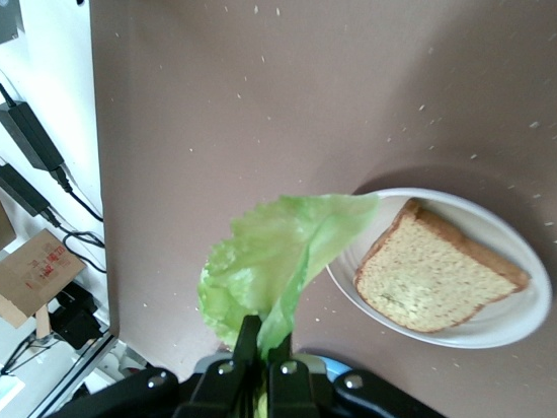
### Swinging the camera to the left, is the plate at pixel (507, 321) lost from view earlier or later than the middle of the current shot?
Earlier

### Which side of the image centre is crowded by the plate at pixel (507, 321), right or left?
Right

